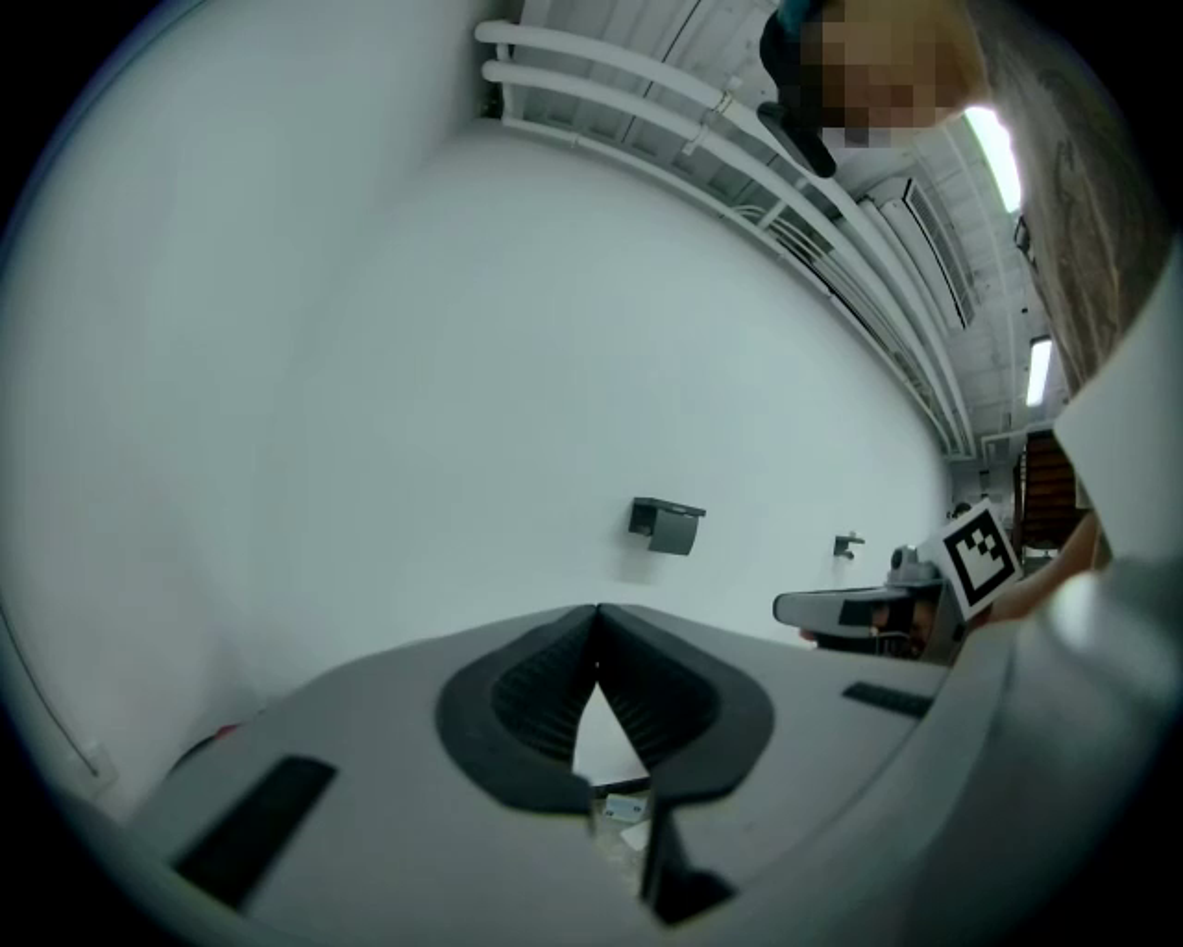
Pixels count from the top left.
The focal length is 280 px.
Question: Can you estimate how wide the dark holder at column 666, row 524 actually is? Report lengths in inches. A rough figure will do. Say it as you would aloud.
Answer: five inches

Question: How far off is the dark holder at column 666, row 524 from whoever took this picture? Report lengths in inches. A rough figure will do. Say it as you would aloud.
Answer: twenty-six inches

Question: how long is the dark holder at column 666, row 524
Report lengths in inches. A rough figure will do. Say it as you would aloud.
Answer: seven inches

